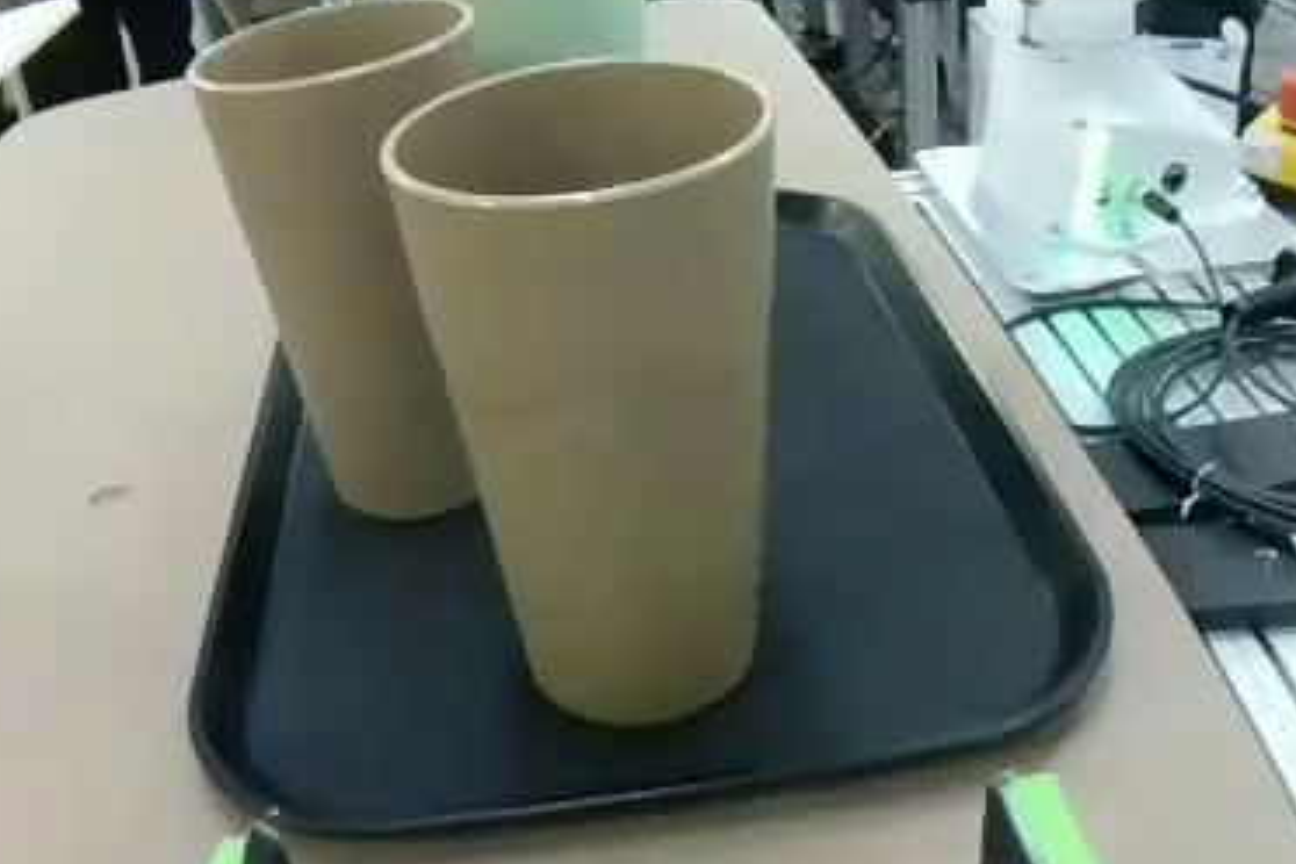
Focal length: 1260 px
- width across the tan cup @ (583, 207): 0.071 m
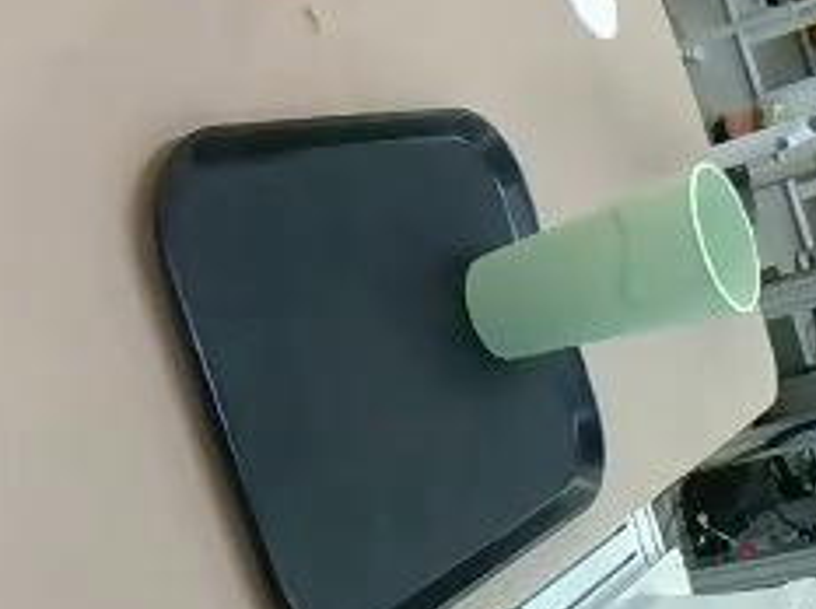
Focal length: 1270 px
- width across the green cup @ (663, 257): 0.072 m
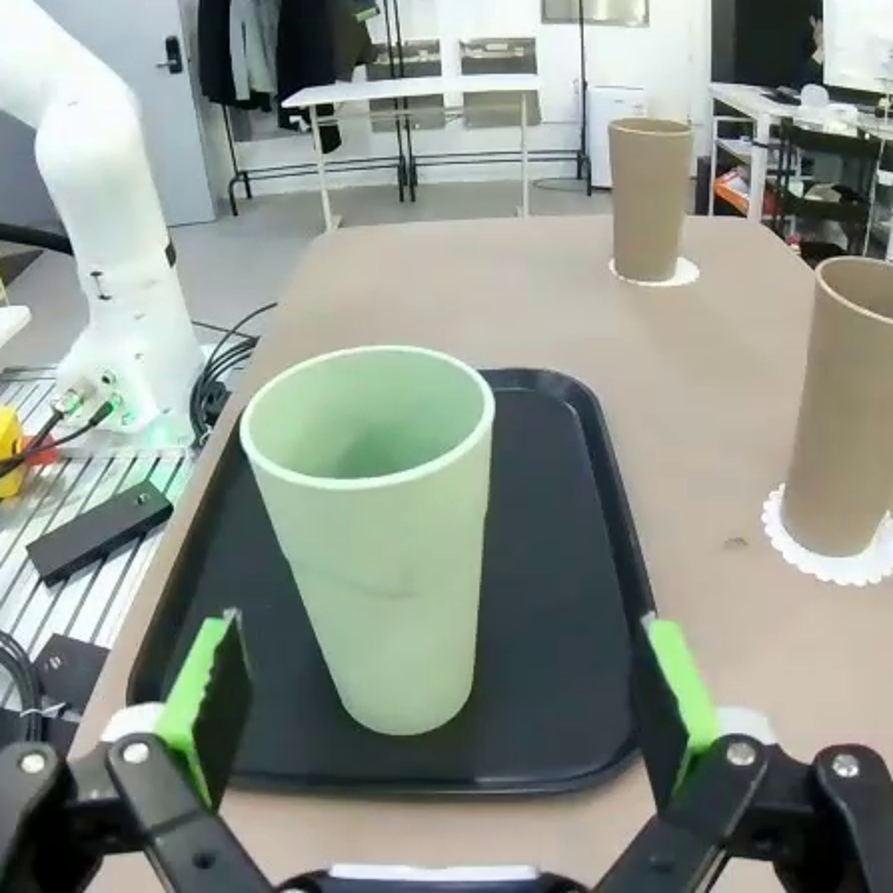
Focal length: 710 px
- width across the mint cup @ (366, 442): 0.074 m
